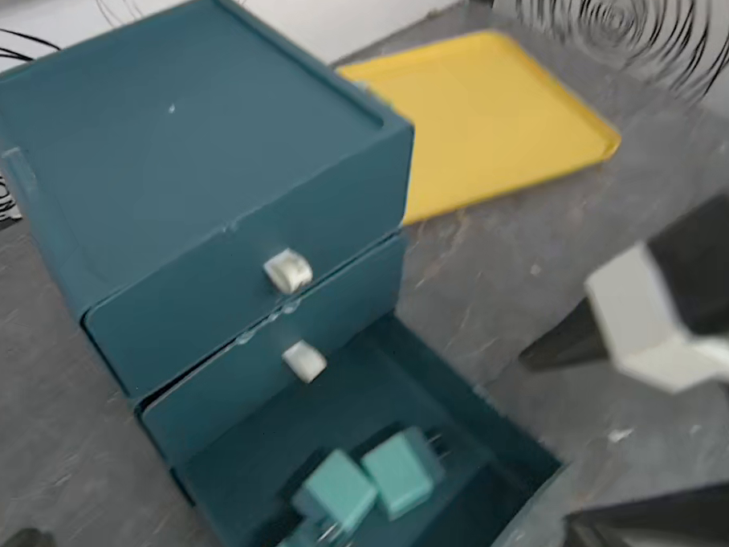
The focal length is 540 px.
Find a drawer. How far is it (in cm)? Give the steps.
Pixel: (187, 153)
Edges: (41, 253), (323, 65)
Apparent span = √((323 - 41)² + (253 - 65)²) = 339 px
Actual span ≈ 18.2 cm
Depth = focal length · actual span / apparent span = 540 · 18.2 / 339 = 29.0 cm
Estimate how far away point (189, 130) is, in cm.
29.4
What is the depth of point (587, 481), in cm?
38.2
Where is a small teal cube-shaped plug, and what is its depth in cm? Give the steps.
Pixel: (406, 471)
Edges: (376, 488), (435, 453)
Apparent span = √((435 - 376)² + (488 - 453)²) = 69 px
Actual span ≈ 4.6 cm
Depth = focal length · actual span / apparent span = 540 · 4.6 / 69 = 36.0 cm
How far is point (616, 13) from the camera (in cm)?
73.5
